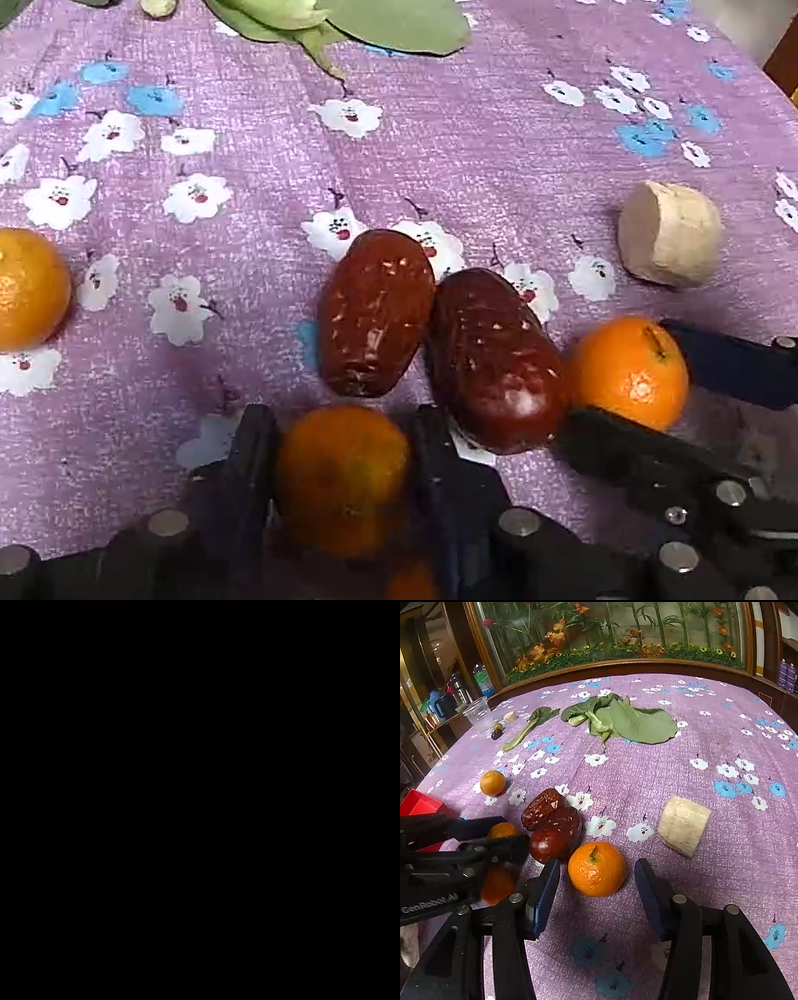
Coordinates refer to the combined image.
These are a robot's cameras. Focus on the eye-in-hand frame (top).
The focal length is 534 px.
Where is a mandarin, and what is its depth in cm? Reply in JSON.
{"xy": [341, 479], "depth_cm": 10.0}
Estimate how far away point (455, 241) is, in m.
0.17
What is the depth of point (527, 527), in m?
0.08
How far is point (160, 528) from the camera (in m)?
0.07
